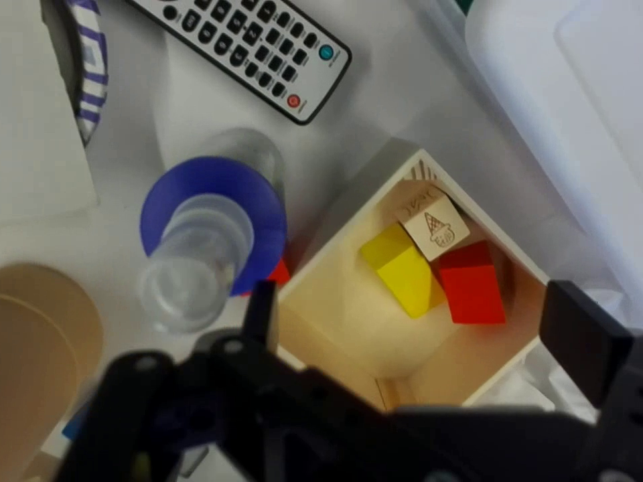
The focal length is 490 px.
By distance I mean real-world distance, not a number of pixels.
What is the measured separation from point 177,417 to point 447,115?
246 mm

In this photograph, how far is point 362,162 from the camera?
0.989 feet

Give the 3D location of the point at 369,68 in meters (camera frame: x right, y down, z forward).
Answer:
(0.028, -0.100, 0.285)

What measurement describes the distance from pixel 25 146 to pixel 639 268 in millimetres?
291

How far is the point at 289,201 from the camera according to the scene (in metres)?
0.304

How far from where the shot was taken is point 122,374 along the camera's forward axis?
103 millimetres

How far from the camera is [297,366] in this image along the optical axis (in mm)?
289

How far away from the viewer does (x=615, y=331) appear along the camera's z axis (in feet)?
0.417

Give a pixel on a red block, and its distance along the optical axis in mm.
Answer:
(475,287), 296 mm

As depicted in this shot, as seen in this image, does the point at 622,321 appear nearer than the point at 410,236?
No

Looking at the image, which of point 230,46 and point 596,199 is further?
point 230,46

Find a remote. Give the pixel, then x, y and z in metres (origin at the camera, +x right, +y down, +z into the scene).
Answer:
(259, 53), at (-0.032, -0.097, 0.253)

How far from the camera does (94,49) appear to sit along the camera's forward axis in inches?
9.32

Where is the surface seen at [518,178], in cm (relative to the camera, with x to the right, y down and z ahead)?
(12.4, -4.0, 31.3)

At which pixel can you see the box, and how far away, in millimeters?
[380,335], 335 millimeters

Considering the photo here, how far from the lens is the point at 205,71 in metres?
0.278

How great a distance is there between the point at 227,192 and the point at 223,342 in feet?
0.197

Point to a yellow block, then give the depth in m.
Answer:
(409, 278), 0.301 m

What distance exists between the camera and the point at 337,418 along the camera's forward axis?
0.085 meters

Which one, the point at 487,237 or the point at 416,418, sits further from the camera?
the point at 487,237

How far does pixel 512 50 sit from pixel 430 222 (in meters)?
0.120
